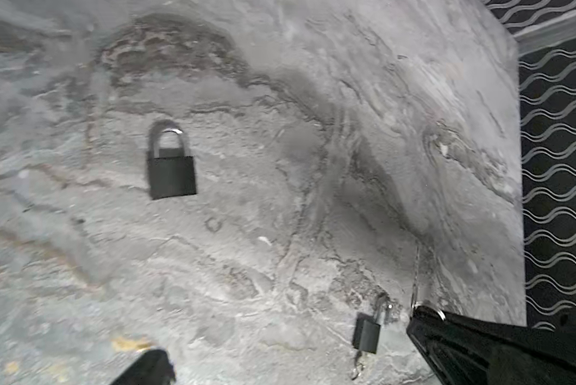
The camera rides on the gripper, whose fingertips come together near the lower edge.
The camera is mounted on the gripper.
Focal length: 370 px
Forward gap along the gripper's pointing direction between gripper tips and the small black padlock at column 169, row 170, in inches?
7.0 inches

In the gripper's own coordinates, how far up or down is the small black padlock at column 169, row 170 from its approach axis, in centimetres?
4.0 centimetres down

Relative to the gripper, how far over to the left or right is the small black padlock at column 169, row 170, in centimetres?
11.7 centimetres to the left

